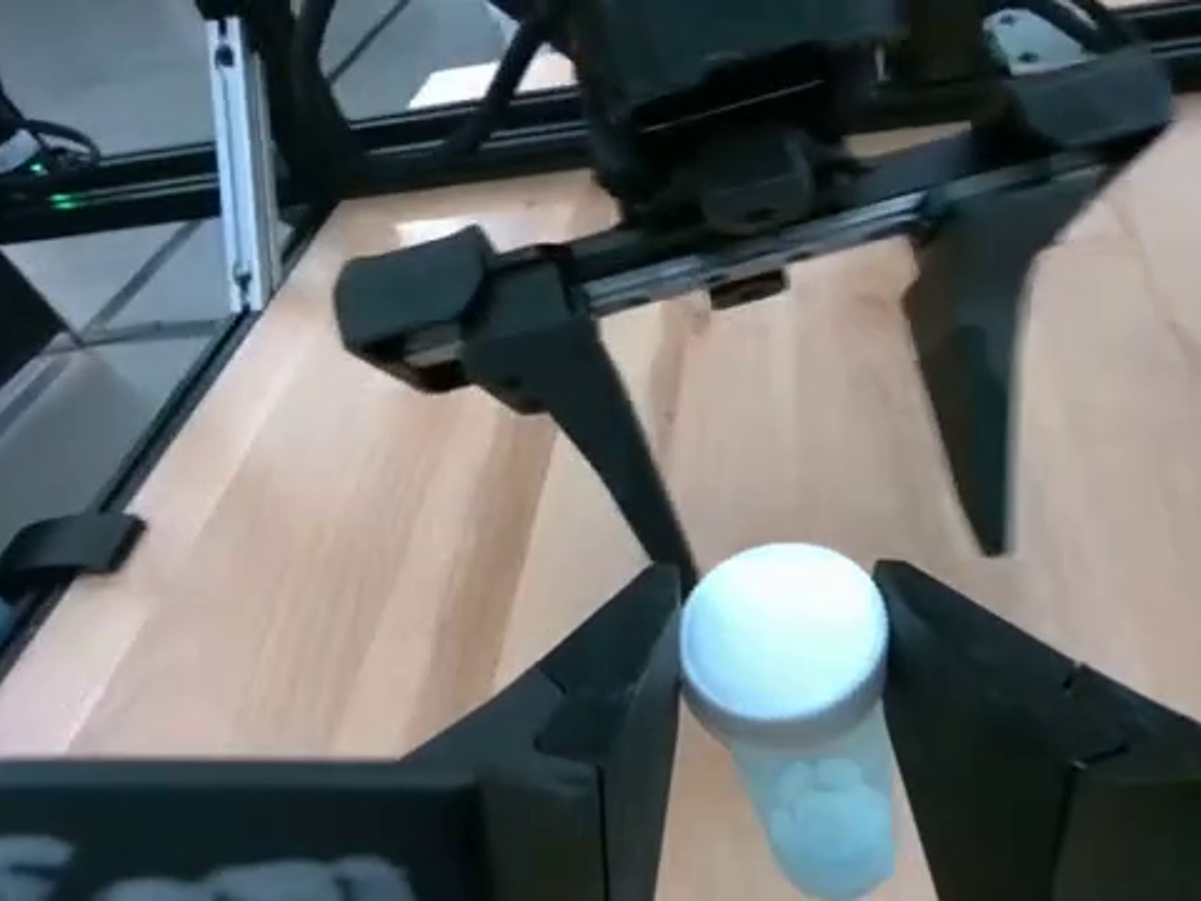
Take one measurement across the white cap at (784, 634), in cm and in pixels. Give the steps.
True size: about 2.5 cm
Endpoints: (784, 544), (784, 744)
Size in pixels = 744 - 544 = 200 px
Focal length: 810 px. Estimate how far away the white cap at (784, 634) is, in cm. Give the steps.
Depth = focal length * true size / size in pixels = 810 * 2.5 / 200 = 10.1 cm
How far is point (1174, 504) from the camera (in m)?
0.250
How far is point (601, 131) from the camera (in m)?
0.168
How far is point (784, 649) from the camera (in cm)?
9.7
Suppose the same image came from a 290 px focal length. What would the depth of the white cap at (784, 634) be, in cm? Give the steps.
Depth = focal length * true size / size in pixels = 290 * 2.5 / 200 = 3.6 cm
